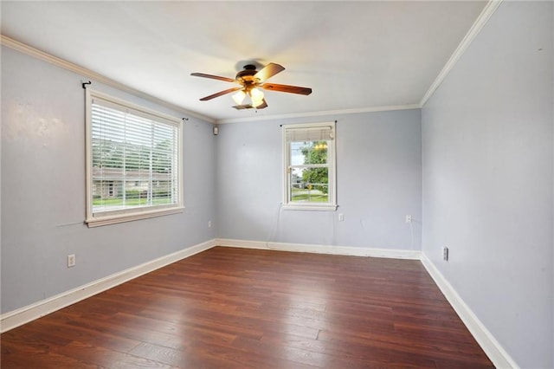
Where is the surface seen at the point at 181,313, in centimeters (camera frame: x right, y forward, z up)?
(-89, 247, -121)

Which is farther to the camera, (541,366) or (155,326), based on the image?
(155,326)

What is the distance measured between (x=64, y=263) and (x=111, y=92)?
194 centimetres

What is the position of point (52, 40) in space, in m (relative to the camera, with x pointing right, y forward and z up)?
(-1.89, 2.22, 1.21)

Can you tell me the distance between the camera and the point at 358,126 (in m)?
4.41

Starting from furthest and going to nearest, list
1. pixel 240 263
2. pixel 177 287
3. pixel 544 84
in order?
pixel 240 263 → pixel 177 287 → pixel 544 84

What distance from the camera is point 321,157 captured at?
4637mm

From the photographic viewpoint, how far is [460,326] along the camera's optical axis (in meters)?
2.22

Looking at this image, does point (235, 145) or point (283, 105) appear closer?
point (283, 105)

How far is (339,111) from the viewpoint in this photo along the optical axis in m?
4.46

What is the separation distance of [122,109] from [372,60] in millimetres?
2947

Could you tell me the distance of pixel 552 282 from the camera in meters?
1.23

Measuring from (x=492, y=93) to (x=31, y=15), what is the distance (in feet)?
10.8

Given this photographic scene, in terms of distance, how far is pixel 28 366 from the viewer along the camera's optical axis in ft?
5.80

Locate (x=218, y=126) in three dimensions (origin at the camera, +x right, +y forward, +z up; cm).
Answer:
(-114, 515, 114)

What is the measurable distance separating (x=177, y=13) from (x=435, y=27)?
194 centimetres

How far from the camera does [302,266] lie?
386 centimetres

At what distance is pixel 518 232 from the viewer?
4.94 feet

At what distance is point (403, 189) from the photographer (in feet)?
13.8

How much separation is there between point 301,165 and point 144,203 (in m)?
2.59

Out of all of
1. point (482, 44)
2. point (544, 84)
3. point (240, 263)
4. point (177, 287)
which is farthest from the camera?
point (240, 263)

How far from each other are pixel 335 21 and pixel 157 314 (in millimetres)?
2913

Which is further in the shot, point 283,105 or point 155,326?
point 283,105
